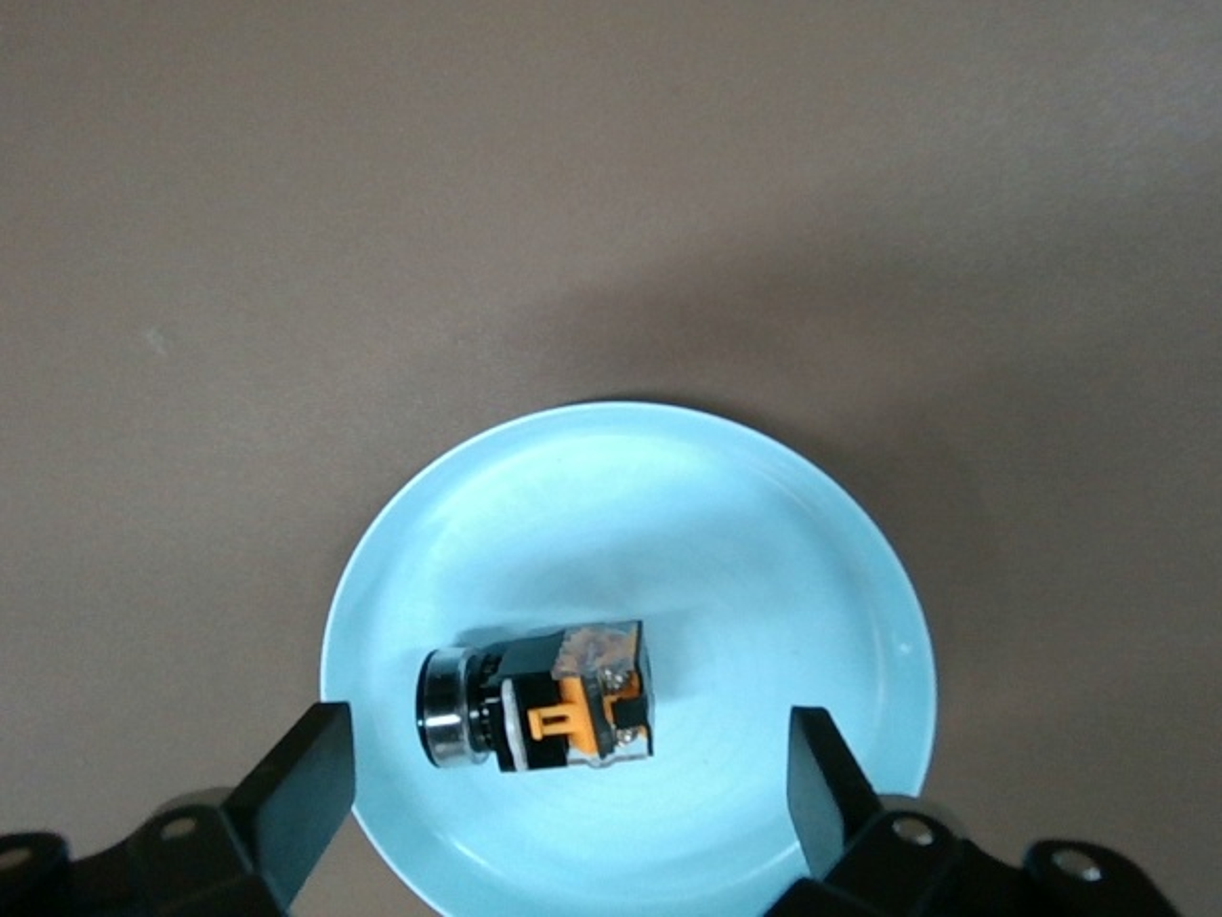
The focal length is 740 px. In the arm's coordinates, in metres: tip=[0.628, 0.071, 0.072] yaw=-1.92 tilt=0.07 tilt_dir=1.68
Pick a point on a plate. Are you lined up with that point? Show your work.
Plate: at (764, 537)
Where the gripper would land: (589, 673)
Gap right in the picture ≈ 0.051 m
Gap up in the picture ≈ 0.032 m
Picture right, in the arm's axes = (cos(yaw), sin(yaw)) = (cos(-1.92), sin(-1.92)) = (-0.342, -0.940)
Picture up, in the arm's axes = (-sin(yaw), cos(yaw)) = (0.940, -0.342)
Move = gap right · picture right + gap up · picture up = 0.051 · (-0.342, -0.940) + 0.032 · (0.940, -0.342) = (0.013, -0.059) m
New position = tip + move = (0.628, 0.071) + (0.013, -0.059) = (0.641, 0.012) m
Distance to move = √(0.013² + (-0.059)²) = 0.060 m
Lined up (within 0.02 m)? 0.060 ≥ 0.02, so no
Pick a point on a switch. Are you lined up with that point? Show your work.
Switch: at (539, 702)
Where the gripper would land: (589, 673)
Gap right in the picture ≈ -0.014 m
Gap up in the picture ≈ -0.007 m
Picture right, in the arm's axes = (cos(yaw), sin(yaw)) = (cos(-1.92), sin(-1.92)) = (-0.342, -0.940)
Picture up, in the arm's axes = (-sin(yaw), cos(yaw)) = (0.940, -0.342)
Move = gap right · picture right + gap up · picture up = -0.014 · (-0.342, -0.940) + (-0.007) · (0.940, -0.342) = (-0.002, 0.016) m
New position = tip + move = (0.628, 0.071) + (-0.002, 0.016) = (0.626, 0.087) m
Distance to move = √((-0.002)² + 0.016²) = 0.016 m
Lined up (within 0.02 m)? 0.016 < 0.02, so yes
